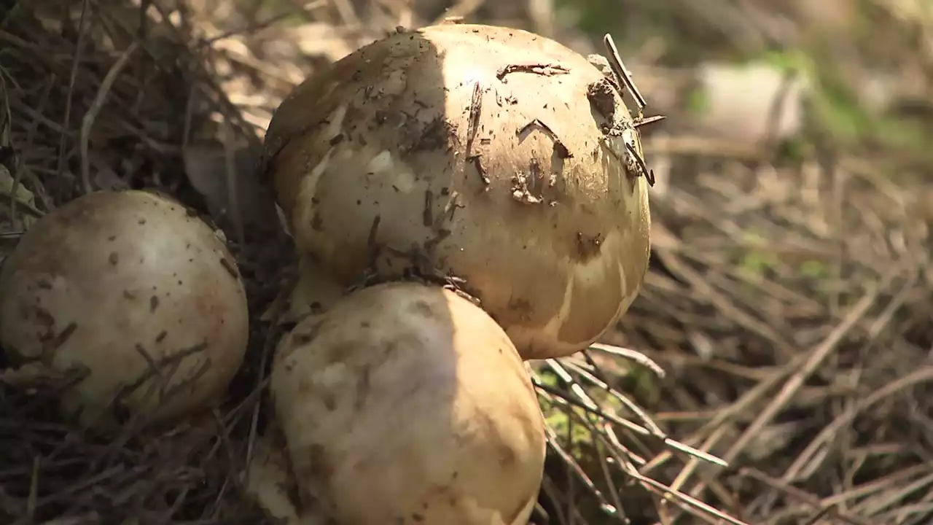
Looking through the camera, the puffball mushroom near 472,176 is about 26cm away.
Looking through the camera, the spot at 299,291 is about 28cm away.
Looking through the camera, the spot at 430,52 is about 28cm away.
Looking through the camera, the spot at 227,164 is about 32cm away.
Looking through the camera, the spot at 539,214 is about 26cm away.
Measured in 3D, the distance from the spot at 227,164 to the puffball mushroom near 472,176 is 8cm.
